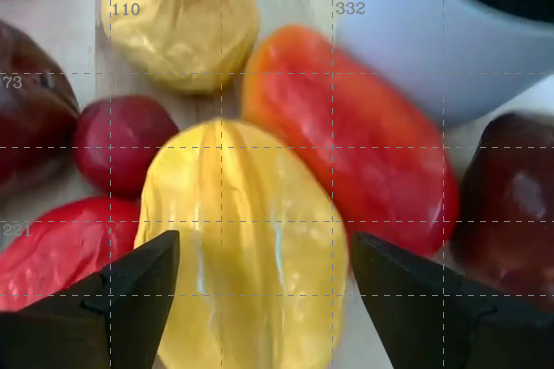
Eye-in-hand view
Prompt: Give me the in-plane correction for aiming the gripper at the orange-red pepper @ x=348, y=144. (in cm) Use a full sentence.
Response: The sideways and vertical offset from the gripper's axis to the orange-red pepper @ x=348, y=144 is 3.2 cm to the right and 2.7 cm up.

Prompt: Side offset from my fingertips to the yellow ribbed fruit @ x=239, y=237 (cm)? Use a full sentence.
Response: The left-right offset of the yellow ribbed fruit @ x=239, y=237 with respect to the end effector is 0.9 cm to the left.

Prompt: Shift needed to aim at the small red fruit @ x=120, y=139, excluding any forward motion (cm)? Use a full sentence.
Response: In the wrist camera view, aligning the jaws with the small red fruit @ x=120, y=139 takes a move of 5.5 cm to the left and 2.7 cm up.

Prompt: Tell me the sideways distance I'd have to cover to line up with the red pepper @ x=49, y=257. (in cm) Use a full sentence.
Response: The lateral move that lines the hand up with the red pepper @ x=49, y=257 is 7.3 cm to the left.

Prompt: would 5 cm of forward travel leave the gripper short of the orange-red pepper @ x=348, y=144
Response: Nope

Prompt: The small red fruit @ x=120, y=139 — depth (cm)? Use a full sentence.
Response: The camera depth at the small red fruit @ x=120, y=139 is 13.1 cm.

